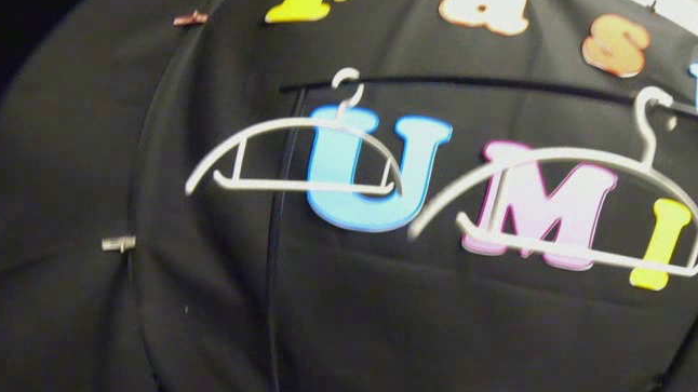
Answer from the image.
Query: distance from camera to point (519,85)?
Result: about 30.7 centimeters
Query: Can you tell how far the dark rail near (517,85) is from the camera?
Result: about 30.8 centimeters
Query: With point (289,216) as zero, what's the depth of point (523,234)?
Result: about -10.8 centimeters
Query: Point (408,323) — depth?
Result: about 75.7 centimeters
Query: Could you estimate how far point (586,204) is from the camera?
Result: about 66.5 centimeters
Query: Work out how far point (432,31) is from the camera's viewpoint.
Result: about 75.8 centimeters
